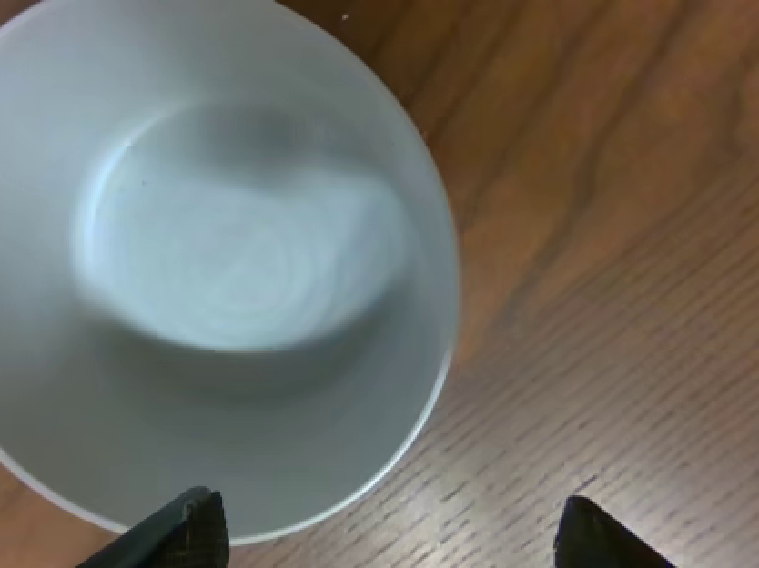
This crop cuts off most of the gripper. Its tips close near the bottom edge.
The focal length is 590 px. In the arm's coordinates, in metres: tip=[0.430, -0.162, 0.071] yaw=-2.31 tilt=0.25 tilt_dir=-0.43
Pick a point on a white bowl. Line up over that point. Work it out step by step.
White bowl: at (181, 252)
Spot straight below the gripper: (397, 446)
Gap right in the picture ~ -0.065 m
Gap up in the picture ~ 0.040 m
Picture right, in the arm's axes = (cos(yaw), sin(yaw)) = (cos(-2.31), sin(-2.31)) = (-0.674, -0.739)
Picture up, in the arm's axes = (-sin(yaw), cos(yaw)) = (0.739, -0.674)
Move = gap right * picture right + gap up * picture up = -0.065 * (-0.674, -0.739) + 0.040 * (0.739, -0.674) = (0.073, 0.021) m
New position = tip + move = (0.430, -0.162) + (0.073, 0.021) = (0.503, -0.141) m
Distance to move = sqrt(0.073**2 + 0.021**2) = 0.076 m
Lined up before moving (within 0.02 m)? 0.076 >= 0.02, so no
